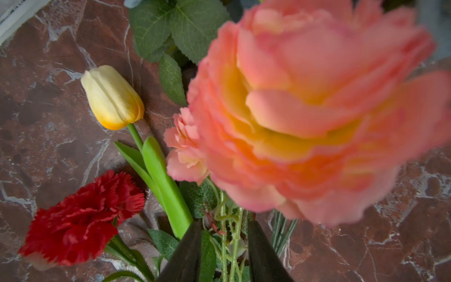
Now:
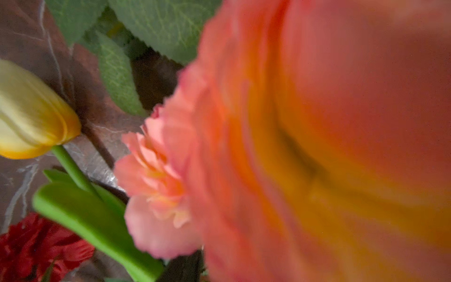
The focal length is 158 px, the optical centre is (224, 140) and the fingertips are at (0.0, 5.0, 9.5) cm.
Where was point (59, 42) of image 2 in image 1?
[134, 54]
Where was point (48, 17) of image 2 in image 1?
[130, 38]
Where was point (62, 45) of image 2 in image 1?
[136, 57]
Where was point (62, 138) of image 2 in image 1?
[136, 118]
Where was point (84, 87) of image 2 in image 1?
[147, 86]
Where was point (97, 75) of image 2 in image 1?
[157, 77]
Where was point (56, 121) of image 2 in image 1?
[135, 106]
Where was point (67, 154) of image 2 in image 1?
[135, 129]
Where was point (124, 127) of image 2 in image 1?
[172, 115]
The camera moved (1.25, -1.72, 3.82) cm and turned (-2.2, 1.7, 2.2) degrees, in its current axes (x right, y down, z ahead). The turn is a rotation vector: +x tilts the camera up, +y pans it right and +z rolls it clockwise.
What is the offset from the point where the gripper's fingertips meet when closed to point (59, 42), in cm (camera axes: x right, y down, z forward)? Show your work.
Same point in image 1: (134, 54)
Lens distortion: small
Without the rotation = (134, 54) rotated by (2.2, -1.7, -2.2) degrees = (122, 48)
Disparity in x = 122 − 59 = 63 px
Pixels from centre = 122 − 224 = -102 px
Depth = (focal length × move right − pixels from centre × move ahead) ÷ disparity = (158 × 1.25 − (-102) × 3.82) ÷ 63 = (197.5 − (-389.64)) ÷ 63 = 587.14 ÷ 63 = 9.3 cm
Right of the camera ≈ -9.8 cm
Down from the camera ≈ -5.4 cm
From the fingertips = (right, down, depth) − fingertips = (-9.8, -5.4, 9.3) − (0.0, 5.0, 9.5) = (-9.8, -10.4, -0.2) cm
If I closed now, would that point be between the fingertips? no
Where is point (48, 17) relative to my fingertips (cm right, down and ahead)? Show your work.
Same point in image 1: (130, 38)
Lens distortion: small
Without the rotation = (130, 38) rotated by (2.2, -1.7, -2.2) degrees = (117, 31)
Disparity in x = 117 − 48 = 69 px
Pixels from centre = 117 − 224 = -107 px
Depth = (focal length × move right − pixels from centre × move ahead) ÷ disparity = (158 × 1.25 − (-107) × 3.82) ÷ 69 = (197.5 − (-408.74)) ÷ 69 = 606.24 ÷ 69 = 8.8 cm
Right of the camera ≈ -9.8 cm
Down from the camera ≈ -6.4 cm
From the fingertips = (right, down, depth) − fingertips = (-9.8, -6.4, 8.8) − (0.0, 5.0, 9.5) = (-9.8, -11.4, -0.7) cm
If I closed now, would that point be between the fingertips? no
